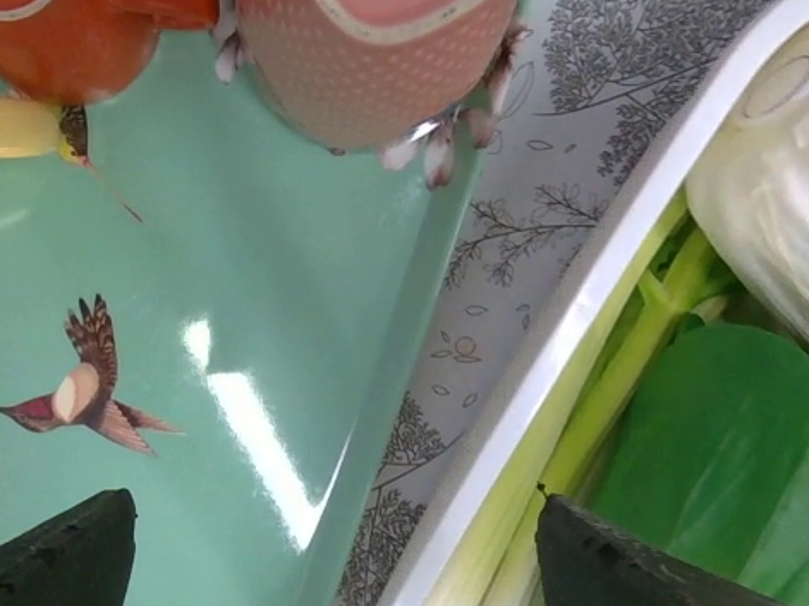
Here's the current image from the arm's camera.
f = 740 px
depth from camera, the green tray at (270, 284) vs the pink speckled cup at (366, 57): farther
To line up with the green tray at (270, 284), the gripper should sidestep left.
The way the pink speckled cup at (366, 57) must go, vertically in the frame, to land at the green tray at (270, 284) is down.
